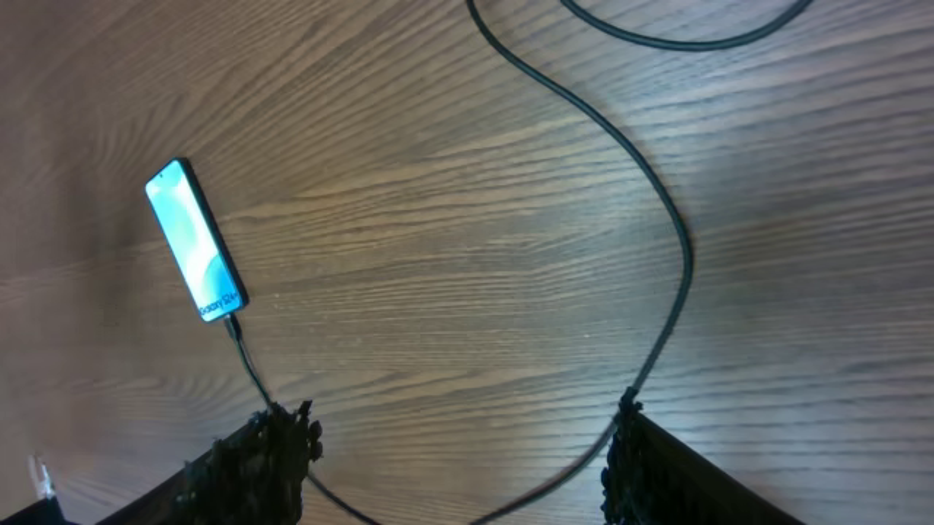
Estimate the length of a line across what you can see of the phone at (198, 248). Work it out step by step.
Physical size ≈ 15.6 cm
Edges: (163, 168), (227, 314)
Apparent size = √((227 − 163)² + (314 − 168)²) = 159 px
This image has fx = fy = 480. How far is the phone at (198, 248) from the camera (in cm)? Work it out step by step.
Depth = focal length × physical size / apparent size = 480 × 15.6 / 159 = 47.1 cm
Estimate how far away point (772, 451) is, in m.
0.281
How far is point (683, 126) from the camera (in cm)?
26.4
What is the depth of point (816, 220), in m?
0.246
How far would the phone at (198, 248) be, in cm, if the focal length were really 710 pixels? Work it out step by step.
Depth = focal length × physical size / apparent size = 710 × 15.6 / 159 = 69.7 cm
